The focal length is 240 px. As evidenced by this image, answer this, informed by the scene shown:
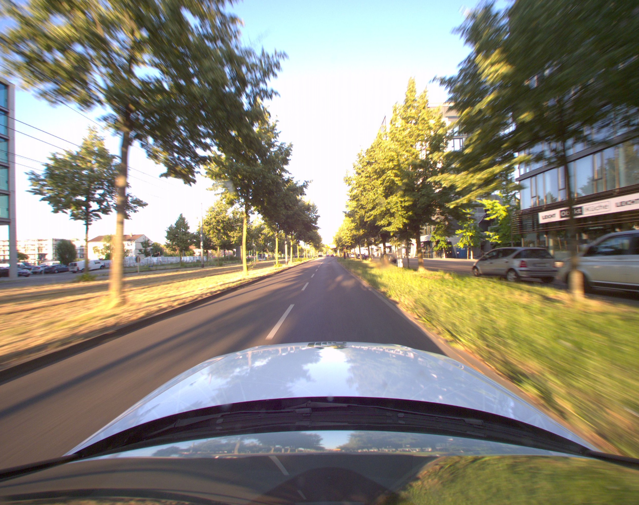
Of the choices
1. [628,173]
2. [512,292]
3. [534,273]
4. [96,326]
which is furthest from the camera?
[628,173]

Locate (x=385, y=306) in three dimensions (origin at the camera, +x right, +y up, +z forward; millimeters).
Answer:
(1777, -1565, 6871)

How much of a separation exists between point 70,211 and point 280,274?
14.0m

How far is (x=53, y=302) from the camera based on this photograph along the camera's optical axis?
26.5 ft

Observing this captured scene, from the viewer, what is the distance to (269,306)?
695cm

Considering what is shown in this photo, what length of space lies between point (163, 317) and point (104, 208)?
17226 millimetres

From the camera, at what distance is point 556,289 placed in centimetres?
774

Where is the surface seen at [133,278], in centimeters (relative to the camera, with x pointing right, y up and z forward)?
(-1451, -202, 1824)

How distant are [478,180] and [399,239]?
12.6 meters

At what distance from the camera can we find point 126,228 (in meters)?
6.41

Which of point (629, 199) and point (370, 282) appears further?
point (629, 199)

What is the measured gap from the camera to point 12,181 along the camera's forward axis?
30502 mm

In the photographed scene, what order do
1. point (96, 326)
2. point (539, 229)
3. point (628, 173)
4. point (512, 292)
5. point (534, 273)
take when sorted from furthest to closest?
point (539, 229)
point (628, 173)
point (534, 273)
point (512, 292)
point (96, 326)

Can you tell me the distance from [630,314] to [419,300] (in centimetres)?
397

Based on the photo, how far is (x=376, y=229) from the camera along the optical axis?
2368cm

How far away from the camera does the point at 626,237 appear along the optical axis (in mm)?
6536

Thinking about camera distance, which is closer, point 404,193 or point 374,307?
point 374,307

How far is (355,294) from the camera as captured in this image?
29.3 ft

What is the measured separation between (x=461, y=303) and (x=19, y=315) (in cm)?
1149

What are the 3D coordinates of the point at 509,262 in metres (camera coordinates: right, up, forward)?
(8.33, -0.53, 10.70)

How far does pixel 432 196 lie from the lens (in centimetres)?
1222

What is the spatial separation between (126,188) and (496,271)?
14.8 metres

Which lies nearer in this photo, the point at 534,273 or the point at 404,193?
the point at 534,273
